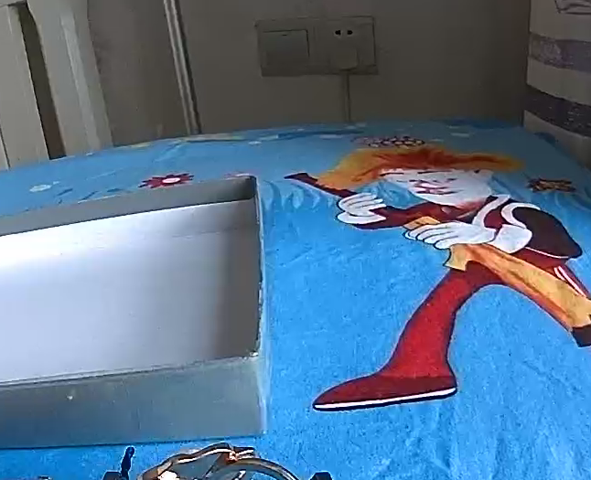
Which lies at a shorter distance from the camera: the spot at pixel (432, 16) or the spot at pixel (522, 410)?
=> The spot at pixel (522, 410)
Where along the depth axis is the spot at pixel (321, 371), counting from the camera (inches)?
=> ~8.1 inches
Which of the spot at pixel (546, 102) and the spot at pixel (261, 26) is the camera farther from?
=> The spot at pixel (261, 26)
